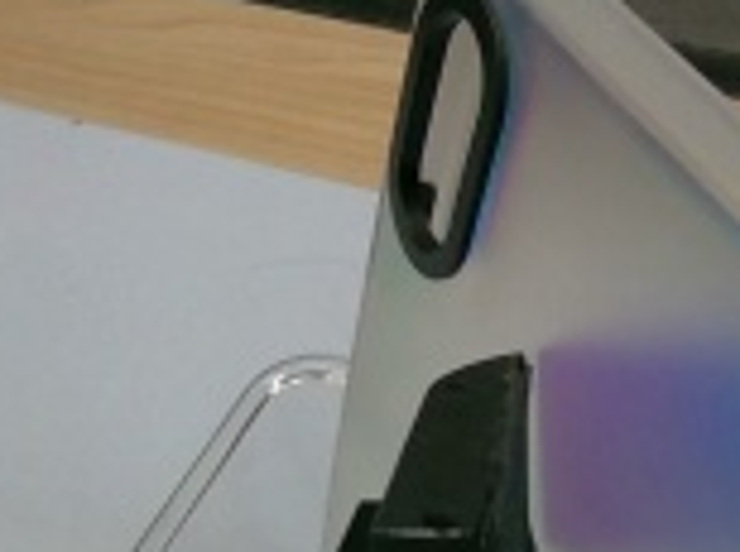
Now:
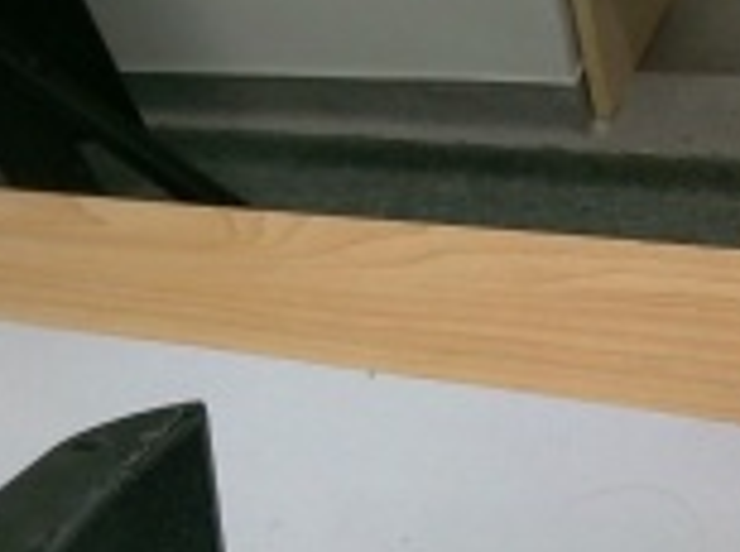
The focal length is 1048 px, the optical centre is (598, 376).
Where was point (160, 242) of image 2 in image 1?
out of view
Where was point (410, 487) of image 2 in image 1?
[92, 238]
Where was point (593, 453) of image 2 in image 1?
[293, 223]
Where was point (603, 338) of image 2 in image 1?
[345, 123]
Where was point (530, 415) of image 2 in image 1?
[237, 180]
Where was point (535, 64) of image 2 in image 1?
out of view
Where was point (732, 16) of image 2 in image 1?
out of view
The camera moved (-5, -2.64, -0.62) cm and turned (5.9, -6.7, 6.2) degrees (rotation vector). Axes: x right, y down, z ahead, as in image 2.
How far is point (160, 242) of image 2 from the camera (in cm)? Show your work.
Match in image 1: out of view, so can't triangulate
Estimated depth ~ 44.2 cm
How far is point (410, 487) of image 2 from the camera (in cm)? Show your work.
Match in image 1: (92, 238)
Lens distortion: small
Without the rotation = (92, 238) rotated by (-5.9, 6.7, -6.2) degrees = (232, 397)
Parallax in x = 232 - 410 = -178 px
Pixels from centre = 232 - 598 = -366 px
Depth = (focal length * move right - pixels from centre * move ahead) / parallax = (1048 * (-5) - (-366) * (-0.62)) / (-178) = (-5240 - 226.92) / (-178) = -5466.92 / (-178) = 30.7 cm
